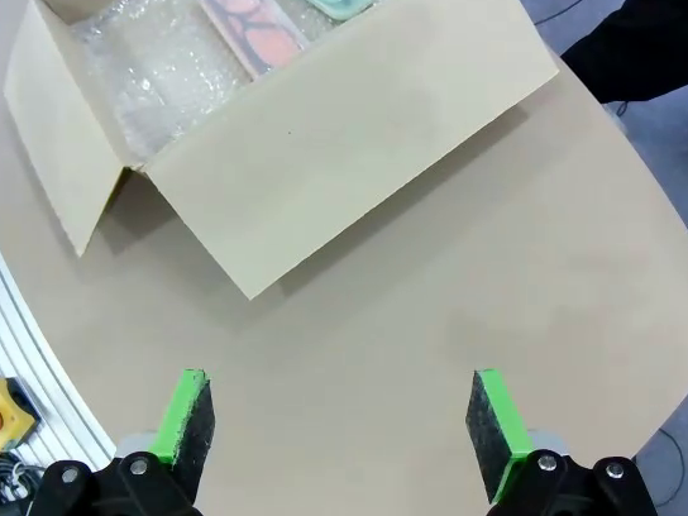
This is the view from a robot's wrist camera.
dist the surface at (521, 361) to the surface at (455, 462)?
(a) 0.5 inches
(b) 2.1 inches
(c) 1.0 inches
(d) 4.3 inches

d

Can you tell how far the surface at (276, 53) is from the camera?
(a) 6.1 inches
(b) 16.1 inches
(c) 9.9 inches
(d) 3.8 inches

b

So is the surface at (550, 405) further from the camera than 31 inches, would you say?
(a) No
(b) Yes

a

At what distance from the camera does the surface at (396, 115) appear?
(a) 9.5 inches
(b) 13.5 inches

b

Is the separation between the surface at (455, 462) and the camera under 30 inches?
(a) No
(b) Yes

b

How far does the surface at (550, 405) sit from the surface at (22, 57)?
(a) 44.2 inches
(b) 24.4 inches

b

